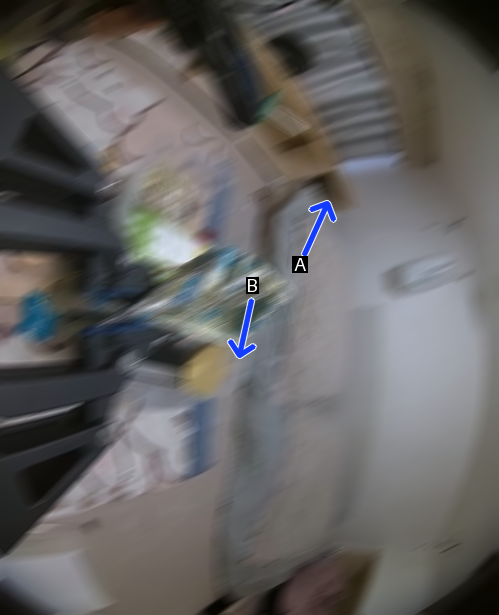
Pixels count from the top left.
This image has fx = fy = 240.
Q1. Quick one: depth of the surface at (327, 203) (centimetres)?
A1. 122.9 centimeters

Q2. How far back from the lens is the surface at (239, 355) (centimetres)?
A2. 38.9 centimeters

